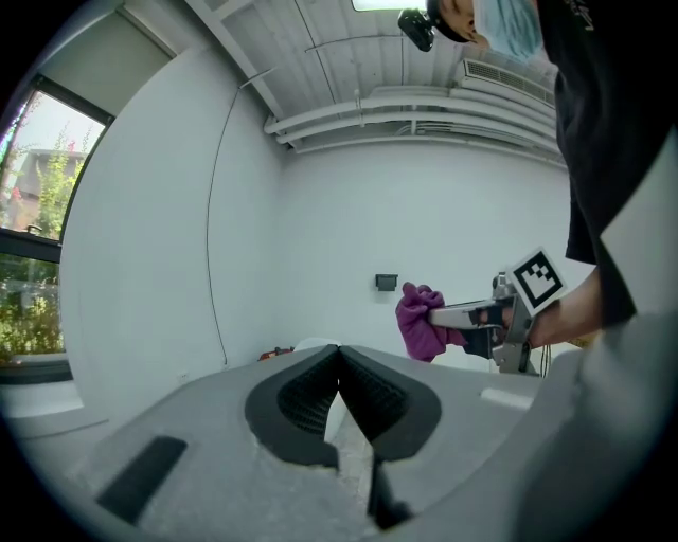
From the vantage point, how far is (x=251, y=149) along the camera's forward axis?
3.675ft

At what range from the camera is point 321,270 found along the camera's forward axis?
143.6 cm

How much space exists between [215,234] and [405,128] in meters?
2.001

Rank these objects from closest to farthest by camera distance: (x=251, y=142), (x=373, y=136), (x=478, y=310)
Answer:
(x=478, y=310) → (x=251, y=142) → (x=373, y=136)

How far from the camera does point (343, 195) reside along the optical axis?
145.2 centimetres

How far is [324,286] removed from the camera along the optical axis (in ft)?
4.651

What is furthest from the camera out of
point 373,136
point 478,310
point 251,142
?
point 373,136

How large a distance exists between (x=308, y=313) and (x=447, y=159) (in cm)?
207.0

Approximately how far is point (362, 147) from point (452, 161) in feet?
3.113

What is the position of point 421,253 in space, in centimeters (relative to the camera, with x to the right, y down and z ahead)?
(69.2, -13.1, 125.6)

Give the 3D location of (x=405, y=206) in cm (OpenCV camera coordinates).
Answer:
(59.3, -55.5, 131.7)

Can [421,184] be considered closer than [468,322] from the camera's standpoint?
No

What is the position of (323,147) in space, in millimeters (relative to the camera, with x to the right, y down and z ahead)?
(-162, -1326, 1501)

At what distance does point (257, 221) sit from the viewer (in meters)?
1.305

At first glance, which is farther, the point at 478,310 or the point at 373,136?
the point at 373,136

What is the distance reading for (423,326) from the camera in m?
0.230

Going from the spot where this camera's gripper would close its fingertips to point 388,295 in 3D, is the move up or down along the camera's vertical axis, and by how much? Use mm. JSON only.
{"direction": "down", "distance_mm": 170}

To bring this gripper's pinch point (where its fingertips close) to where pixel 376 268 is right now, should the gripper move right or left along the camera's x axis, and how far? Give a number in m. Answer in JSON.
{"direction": "right", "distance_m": 0.313}

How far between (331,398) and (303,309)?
1416mm

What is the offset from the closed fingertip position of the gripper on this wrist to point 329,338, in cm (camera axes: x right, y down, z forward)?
(-8.5, 56.8, 125.8)

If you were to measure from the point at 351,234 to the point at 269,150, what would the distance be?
4.011 ft

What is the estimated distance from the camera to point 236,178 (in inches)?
40.41

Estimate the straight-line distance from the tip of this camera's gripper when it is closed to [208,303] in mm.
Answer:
1130

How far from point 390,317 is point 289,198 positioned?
4.999 ft

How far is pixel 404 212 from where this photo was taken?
51.78 inches

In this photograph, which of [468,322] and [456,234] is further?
[456,234]

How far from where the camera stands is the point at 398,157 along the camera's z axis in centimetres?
136.8
